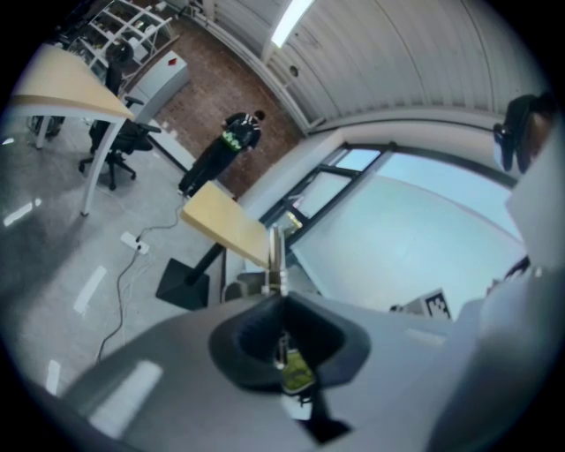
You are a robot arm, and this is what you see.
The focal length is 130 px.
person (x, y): column 222, row 151
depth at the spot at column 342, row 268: 3.3ft
